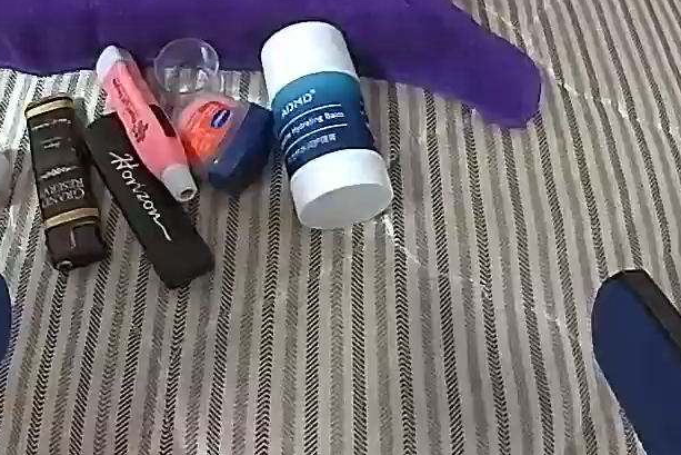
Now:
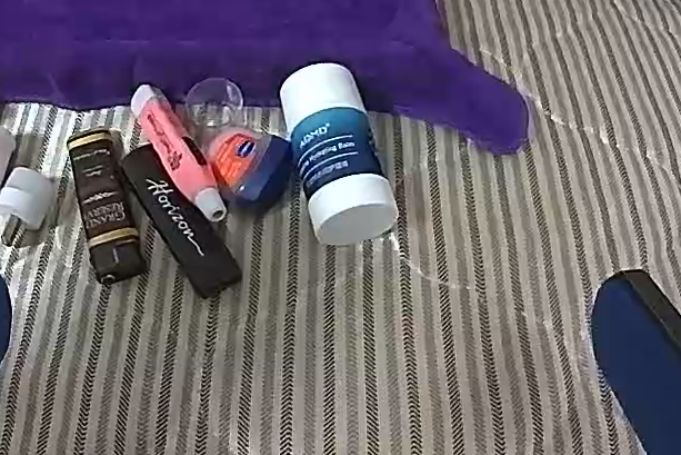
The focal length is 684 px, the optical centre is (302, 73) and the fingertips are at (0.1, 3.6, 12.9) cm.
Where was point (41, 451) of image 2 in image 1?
out of view
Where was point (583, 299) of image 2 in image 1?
[594, 294]
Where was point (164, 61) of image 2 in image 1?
[134, 21]
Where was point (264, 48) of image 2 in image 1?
[245, 6]
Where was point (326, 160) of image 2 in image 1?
[311, 132]
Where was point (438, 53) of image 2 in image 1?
[438, 13]
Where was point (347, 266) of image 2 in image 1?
[334, 253]
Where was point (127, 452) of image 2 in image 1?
out of view
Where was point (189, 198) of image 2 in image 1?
[155, 174]
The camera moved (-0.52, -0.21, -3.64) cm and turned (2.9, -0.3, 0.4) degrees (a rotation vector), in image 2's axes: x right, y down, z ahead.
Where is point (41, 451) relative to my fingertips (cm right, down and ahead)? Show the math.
In image 1: out of view, so can't triangulate
Depth: about 22.3 cm
Right of the camera: about -10.2 cm
Down from the camera: about 14.7 cm
From the fingertips = (right, down, depth) - fingertips = (-10.2, 14.7, 22.3) - (0.1, 3.6, 12.9) = (-10.3, 11.1, 9.4) cm
Between the fingers? no
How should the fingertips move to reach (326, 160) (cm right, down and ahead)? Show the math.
In image 1: (311, 132)
Lens distortion: small
Without the rotation = (311, 132) rotated by (-2.9, 0.3, -0.4) degrees = (315, 167)
Parallax in x = 315 - 326 = -11 px
Pixels from centre = 315 - 302 = 13 px
Depth = (focal length * move right - pixels from centre * move ahead) / parallax = (684 * (-0.52) - 13 * (-3.64)) / (-11) = (-355.68 - (-47.32)) / (-11) = -308.36 / (-11) = 28.0 cm
Right of the camera = (x - centre x) * depth / focal length = (326 - 302) * 28.0 / 684 = 1.0 cm
Down from the camera = (y - centre y) * depth / focal length = (160 - 73) * 28.0 / 684 = 3.6 cm
From the fingertips = (right, down, depth) - fingertips = (1.0, 3.6, 28.0) - (0.1, 3.6, 12.9) = (0.9, 0.0, 15.1) cm
Between the fingers? no
